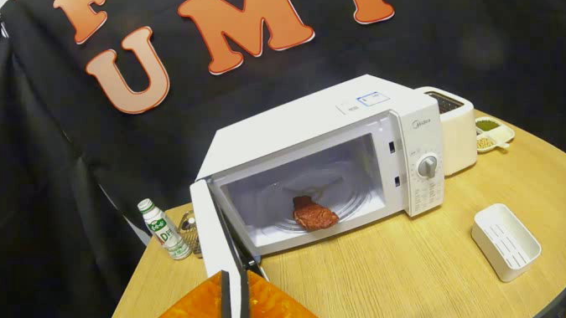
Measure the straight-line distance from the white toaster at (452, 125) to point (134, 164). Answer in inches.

around 40.0in

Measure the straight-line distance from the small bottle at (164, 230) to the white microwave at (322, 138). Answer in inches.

around 16.2in

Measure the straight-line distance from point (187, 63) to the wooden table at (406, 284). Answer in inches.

around 33.4in

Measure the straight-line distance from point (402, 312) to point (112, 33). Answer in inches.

around 43.3in

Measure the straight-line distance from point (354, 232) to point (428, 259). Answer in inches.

around 6.4in

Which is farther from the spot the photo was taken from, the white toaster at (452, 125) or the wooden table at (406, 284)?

the white toaster

